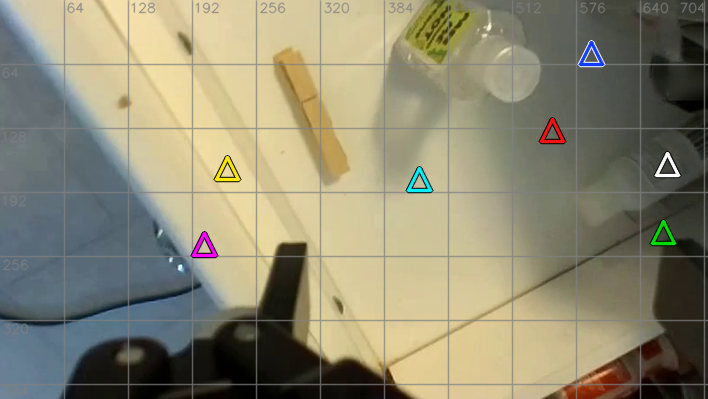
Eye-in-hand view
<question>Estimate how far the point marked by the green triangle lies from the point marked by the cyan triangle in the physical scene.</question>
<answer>18.3 centimeters</answer>
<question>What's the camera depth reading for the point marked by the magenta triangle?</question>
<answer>23.4 centimeters</answer>
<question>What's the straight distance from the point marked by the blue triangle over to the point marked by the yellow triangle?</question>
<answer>23.0 centimeters</answer>
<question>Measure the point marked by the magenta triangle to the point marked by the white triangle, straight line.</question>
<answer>29.7 centimeters</answer>
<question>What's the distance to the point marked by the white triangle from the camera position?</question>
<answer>39.7 centimeters</answer>
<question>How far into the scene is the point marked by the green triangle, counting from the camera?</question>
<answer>43.9 centimeters</answer>
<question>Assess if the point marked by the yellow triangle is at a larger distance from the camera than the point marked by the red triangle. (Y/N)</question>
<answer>N</answer>
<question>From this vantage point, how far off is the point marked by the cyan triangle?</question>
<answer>38.5 centimeters</answer>
